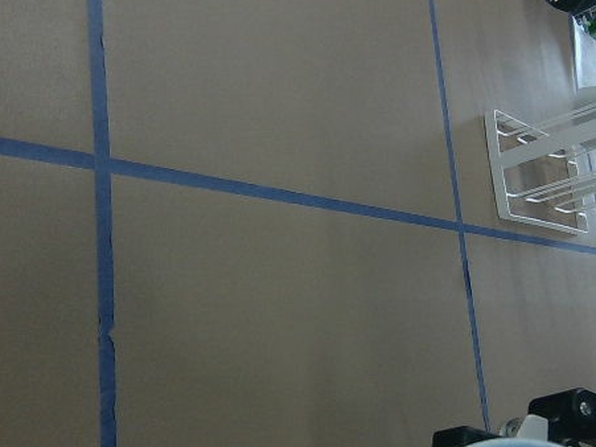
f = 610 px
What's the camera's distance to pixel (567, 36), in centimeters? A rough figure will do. It's 100 centimeters away.
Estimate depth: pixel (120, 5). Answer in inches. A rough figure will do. It's roughly 17 inches from the lens.
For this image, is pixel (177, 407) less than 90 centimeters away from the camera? Yep.
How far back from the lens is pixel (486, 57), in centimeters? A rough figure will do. The depth is 78 centimeters.
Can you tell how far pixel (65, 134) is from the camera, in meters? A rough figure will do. Looks like 0.37 meters.
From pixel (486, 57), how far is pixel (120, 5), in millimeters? About 508 millimeters, straight-line.
